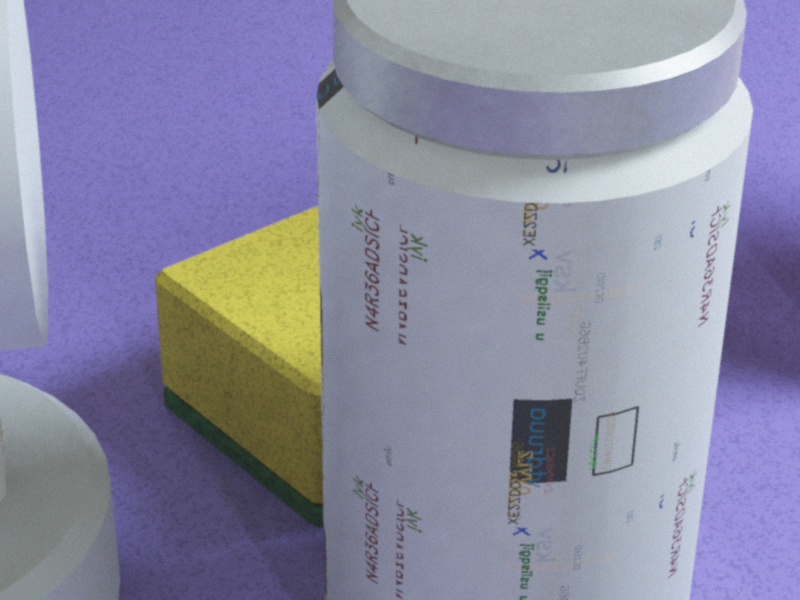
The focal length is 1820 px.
[request] Distance of point (717, 166) from the lens, in inches? No need to be exact.
[reply] Around 12 inches.
[request] distance from camera to point (566, 82), in inches? No need to be exact.
[reply] 11 inches, roughly.
[request] How much more depth does point (114, 481) have than point (543, 514), in inches? No need to be exact.
[reply] Close to 4 inches.
[request] I'm wondering how far point (717, 166) is from point (114, 481). (in inches) No need to be exact.
[reply] ~7 inches
